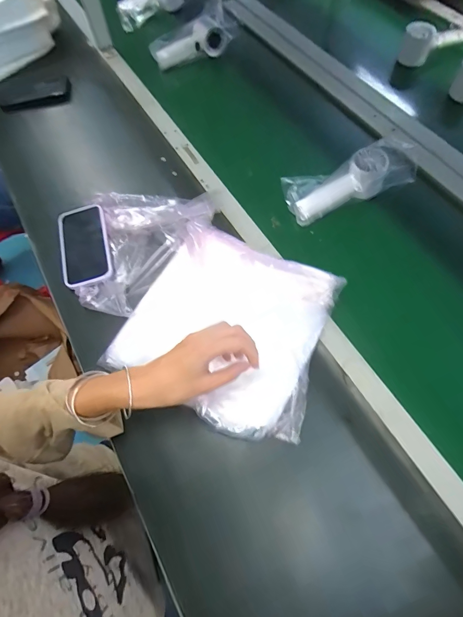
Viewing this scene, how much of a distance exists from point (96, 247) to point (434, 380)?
0.551m

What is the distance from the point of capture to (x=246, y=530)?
466 millimetres

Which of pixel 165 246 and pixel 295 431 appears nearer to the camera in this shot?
pixel 295 431

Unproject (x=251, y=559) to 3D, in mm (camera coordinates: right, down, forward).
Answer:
(26, 330, 447)

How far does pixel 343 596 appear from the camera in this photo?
0.400 metres

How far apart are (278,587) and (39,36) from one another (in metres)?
1.113

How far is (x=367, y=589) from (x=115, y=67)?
1.049 metres

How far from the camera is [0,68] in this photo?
769 millimetres

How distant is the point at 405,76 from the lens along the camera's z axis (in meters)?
0.776

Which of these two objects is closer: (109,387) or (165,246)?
(109,387)

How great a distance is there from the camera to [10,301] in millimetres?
1031

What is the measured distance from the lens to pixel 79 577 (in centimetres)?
27.1

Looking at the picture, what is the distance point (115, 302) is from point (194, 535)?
1.121 feet

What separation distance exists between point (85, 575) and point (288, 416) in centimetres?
24.9

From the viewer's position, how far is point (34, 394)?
14.82 inches

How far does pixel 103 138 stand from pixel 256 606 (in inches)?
37.01

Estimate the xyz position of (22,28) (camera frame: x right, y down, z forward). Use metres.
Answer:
(-0.433, -0.578, 0.702)

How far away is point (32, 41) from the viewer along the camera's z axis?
741 mm

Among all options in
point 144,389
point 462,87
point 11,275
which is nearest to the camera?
point 144,389

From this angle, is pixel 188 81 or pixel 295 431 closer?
pixel 295 431

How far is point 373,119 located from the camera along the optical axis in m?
0.662

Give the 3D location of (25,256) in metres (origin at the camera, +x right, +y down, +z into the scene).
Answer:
(-0.892, -0.225, 1.473)

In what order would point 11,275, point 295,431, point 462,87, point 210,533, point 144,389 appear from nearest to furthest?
point 144,389, point 295,431, point 210,533, point 462,87, point 11,275
